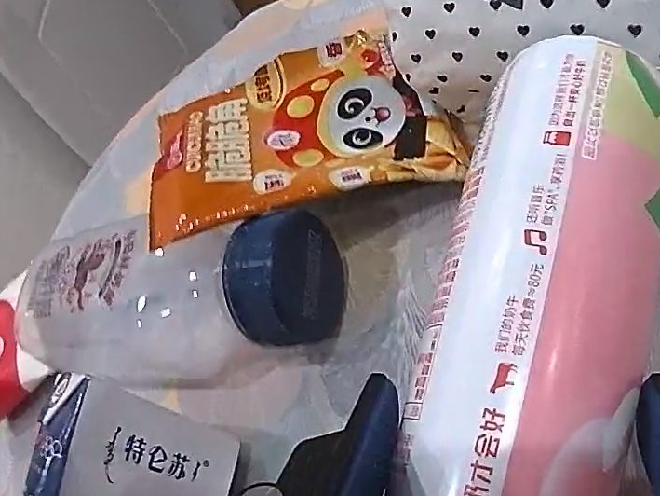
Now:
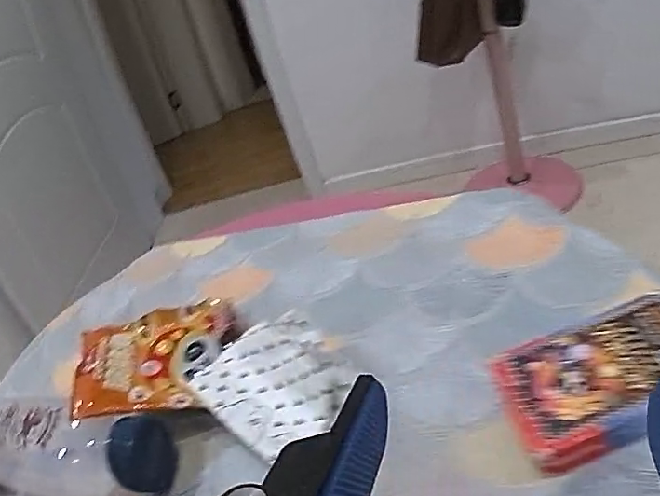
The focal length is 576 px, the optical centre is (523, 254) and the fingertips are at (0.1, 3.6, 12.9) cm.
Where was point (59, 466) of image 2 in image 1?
[140, 326]
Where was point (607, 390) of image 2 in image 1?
out of view
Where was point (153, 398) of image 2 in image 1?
[299, 182]
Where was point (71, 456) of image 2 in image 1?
[157, 306]
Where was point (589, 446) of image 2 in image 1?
out of view
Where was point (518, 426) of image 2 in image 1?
out of view
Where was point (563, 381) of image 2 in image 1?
out of view
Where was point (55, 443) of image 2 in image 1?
[129, 290]
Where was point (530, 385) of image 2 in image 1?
out of view
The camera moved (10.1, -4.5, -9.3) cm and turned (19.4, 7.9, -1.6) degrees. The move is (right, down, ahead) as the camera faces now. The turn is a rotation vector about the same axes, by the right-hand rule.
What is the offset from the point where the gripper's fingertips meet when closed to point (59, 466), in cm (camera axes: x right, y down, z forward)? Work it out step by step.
Match in image 1: (140, 326)
Lens distortion: too large to triangulate
Depth: about 21.0 cm
Right of the camera: about -24.1 cm
Down from the camera: about 11.0 cm
From the fingertips = (right, down, depth) - fingertips = (-24.1, 11.0, 21.0) - (0.1, 3.6, 12.9) = (-24.2, 7.4, 8.1) cm
Would closing now pinch that exact spot? no
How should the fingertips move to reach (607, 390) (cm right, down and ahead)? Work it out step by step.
Match in image 1: out of view, so can't triangulate
Depth: about 22.7 cm
Right of the camera: about 3.4 cm
Down from the camera: about 5.5 cm
From the fingertips = (right, down, depth) - fingertips = (3.4, 5.5, 22.7) - (0.1, 3.6, 12.9) = (3.3, 1.9, 9.8) cm
Would closing now pinch that exact spot? no
